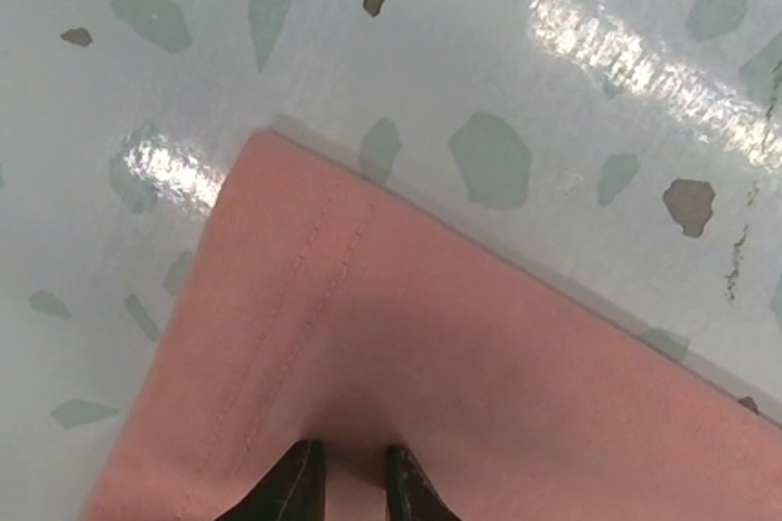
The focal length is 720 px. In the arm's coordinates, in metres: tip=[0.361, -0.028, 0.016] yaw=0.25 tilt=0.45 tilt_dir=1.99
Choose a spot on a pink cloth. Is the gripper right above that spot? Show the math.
Pink cloth: at (340, 320)
Where the gripper would land: (355, 443)
Gap right in the picture ≈ -0.002 m
Gap up in the picture ≈ 0.028 m
Picture right, in the arm's axes = (cos(yaw), sin(yaw)) = (cos(0.25), sin(0.25)) = (0.969, 0.247)
Picture up, in the arm's axes = (-sin(yaw), cos(yaw)) = (-0.247, 0.969)
Move = gap right × picture right + gap up × picture up = -0.002 × (0.969, 0.247) + 0.028 × (-0.247, 0.969) = (-0.009, 0.027) m
Goal = tip + move = (0.361, -0.028) + (-0.009, 0.027) = (0.352, -0.001) m
Length of the move = √((-0.009)² + 0.027²) = 0.028 m
Lined up (within 0.02 m)? 0.028 ≥ 0.02, so no
